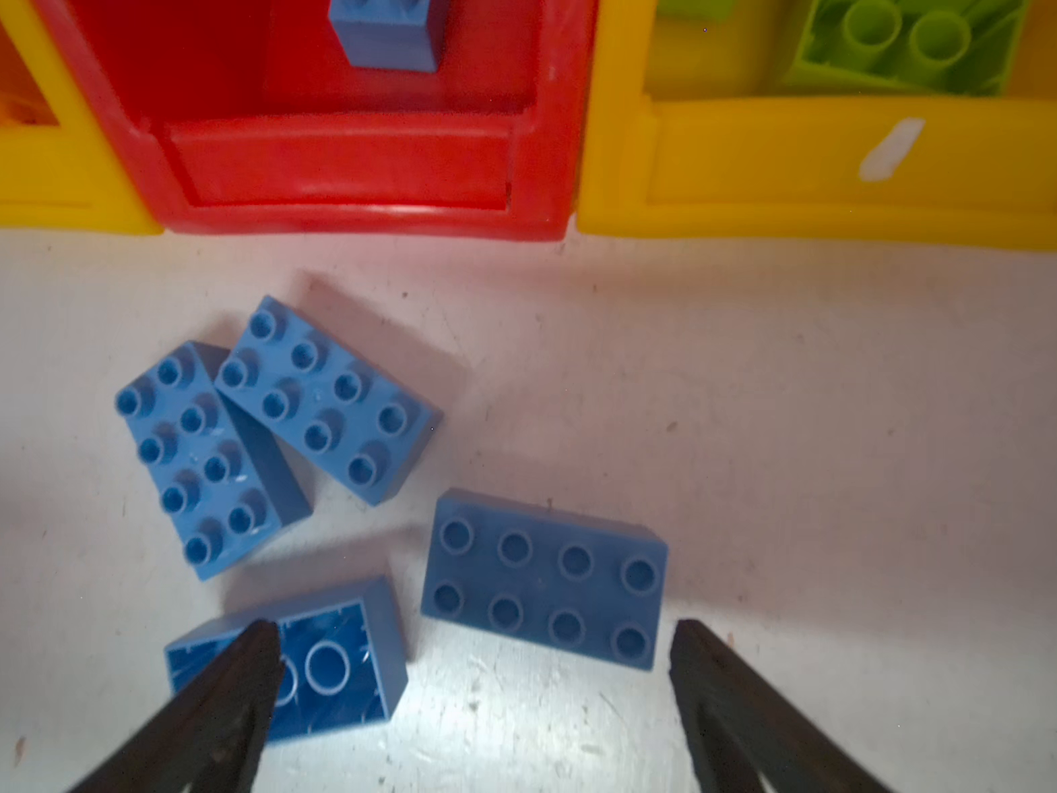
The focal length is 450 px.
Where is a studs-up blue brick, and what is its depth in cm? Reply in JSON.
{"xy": [546, 578], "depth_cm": 12.5}
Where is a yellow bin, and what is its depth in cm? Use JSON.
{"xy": [708, 156], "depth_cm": 10.8}
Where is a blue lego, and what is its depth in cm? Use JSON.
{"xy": [385, 19], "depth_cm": 14.1}
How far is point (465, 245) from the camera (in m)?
0.154
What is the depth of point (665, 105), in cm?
10.2
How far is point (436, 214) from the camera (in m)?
0.125
